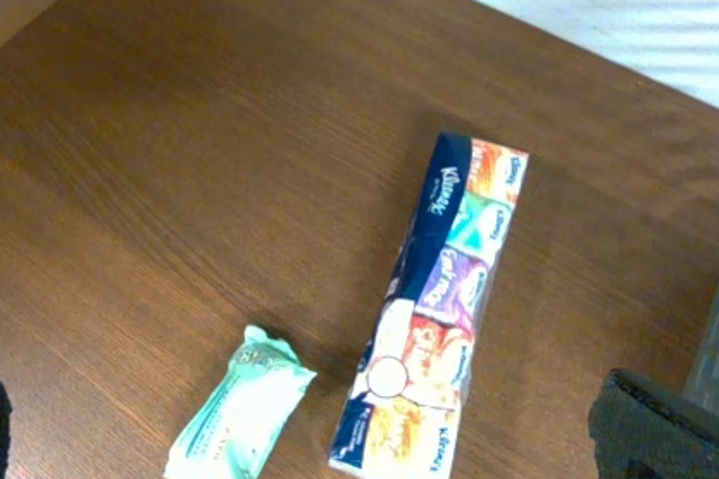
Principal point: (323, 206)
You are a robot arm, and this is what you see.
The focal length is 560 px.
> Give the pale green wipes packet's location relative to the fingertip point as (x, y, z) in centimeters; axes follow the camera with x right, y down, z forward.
(-6.5, 12.5, 27.7)
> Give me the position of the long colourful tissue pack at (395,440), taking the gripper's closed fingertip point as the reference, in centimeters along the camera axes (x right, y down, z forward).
(4.7, 11.2, 25.4)
